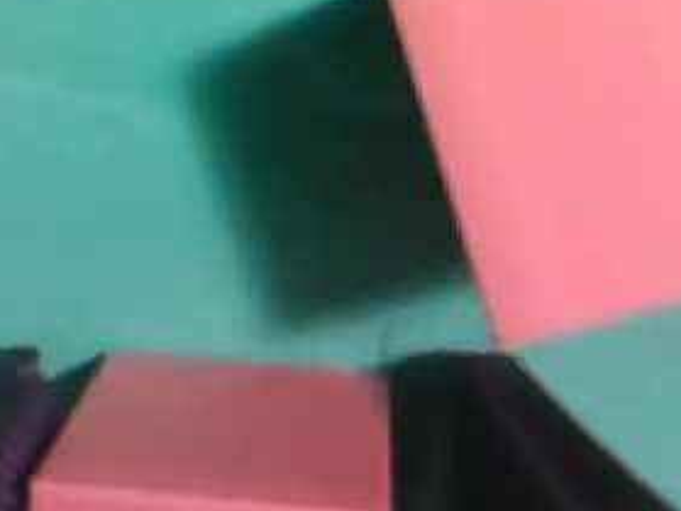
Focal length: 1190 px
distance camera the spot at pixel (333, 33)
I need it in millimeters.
Around 123 mm

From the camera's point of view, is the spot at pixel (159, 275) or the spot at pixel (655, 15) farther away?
The spot at pixel (159, 275)

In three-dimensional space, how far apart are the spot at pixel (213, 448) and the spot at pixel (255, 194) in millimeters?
Around 28 mm

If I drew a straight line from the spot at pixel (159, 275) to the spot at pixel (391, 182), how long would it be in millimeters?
Around 28 mm

